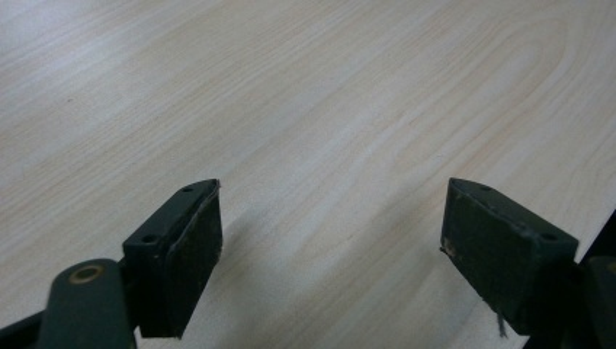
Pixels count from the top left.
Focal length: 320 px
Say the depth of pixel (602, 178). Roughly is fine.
12 cm.
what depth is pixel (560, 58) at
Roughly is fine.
15 cm.
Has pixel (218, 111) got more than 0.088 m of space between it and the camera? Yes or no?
Yes.
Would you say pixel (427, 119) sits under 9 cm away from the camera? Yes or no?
No.
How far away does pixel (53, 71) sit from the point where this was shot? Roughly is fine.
14 cm.
